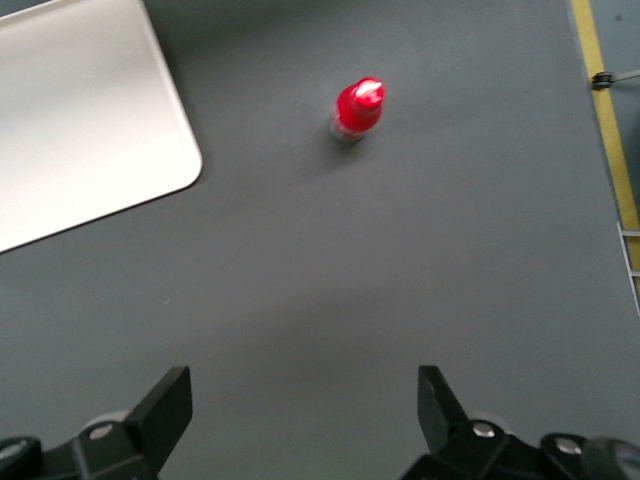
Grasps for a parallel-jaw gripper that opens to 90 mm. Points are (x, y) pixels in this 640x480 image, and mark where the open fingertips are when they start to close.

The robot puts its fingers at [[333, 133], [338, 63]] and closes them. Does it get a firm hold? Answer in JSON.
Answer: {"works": false, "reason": "slips"}

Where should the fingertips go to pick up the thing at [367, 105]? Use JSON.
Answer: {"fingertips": [[339, 89], [385, 121]]}

